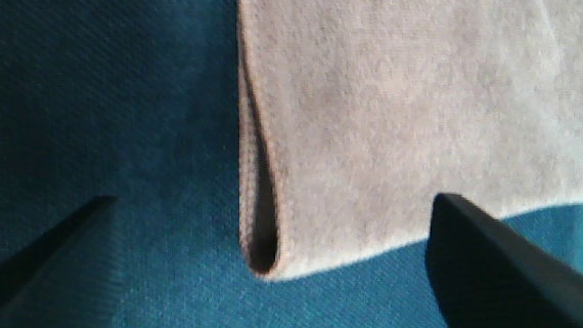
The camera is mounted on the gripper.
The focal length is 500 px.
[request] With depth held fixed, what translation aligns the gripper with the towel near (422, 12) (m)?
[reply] Right by 0.052 m, then up by 0.038 m.
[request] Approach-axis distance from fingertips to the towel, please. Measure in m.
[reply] 0.073 m.
